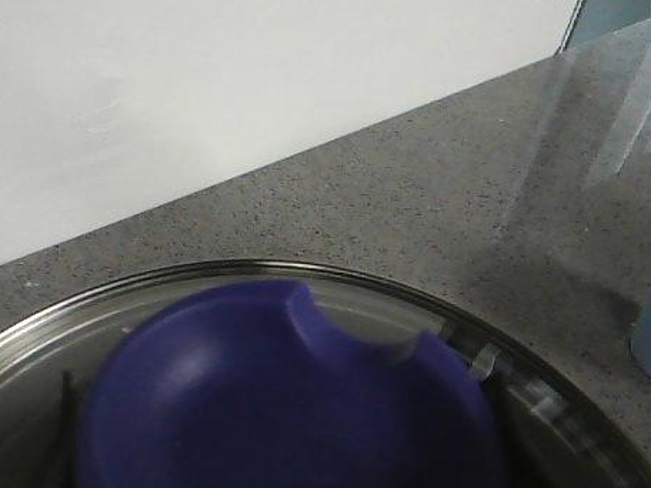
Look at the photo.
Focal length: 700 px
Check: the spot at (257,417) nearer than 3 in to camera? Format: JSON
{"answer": false}

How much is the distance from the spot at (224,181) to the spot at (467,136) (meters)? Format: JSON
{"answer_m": 0.206}

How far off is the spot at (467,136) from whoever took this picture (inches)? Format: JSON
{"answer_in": 22.0}

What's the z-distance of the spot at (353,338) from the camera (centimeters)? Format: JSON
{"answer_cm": 10.6}

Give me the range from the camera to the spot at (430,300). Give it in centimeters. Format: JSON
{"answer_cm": 20.3}

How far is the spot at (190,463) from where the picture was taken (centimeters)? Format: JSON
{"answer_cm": 9.5}

